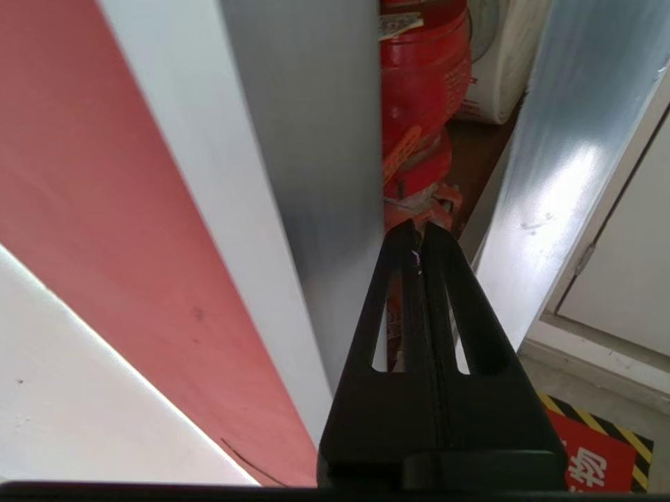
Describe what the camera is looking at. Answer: A black gripper points toward a gap between silver metal edges, with red equipment and a white rounded object inside. A red panel with a pale border is on the left. On the right are a white door or panel and, below it, a red floor marking with white characters and a black and yellow border.
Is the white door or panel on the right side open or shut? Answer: It looks shut.
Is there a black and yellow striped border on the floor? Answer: Yes, there is.
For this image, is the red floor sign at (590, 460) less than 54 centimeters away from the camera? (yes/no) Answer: no
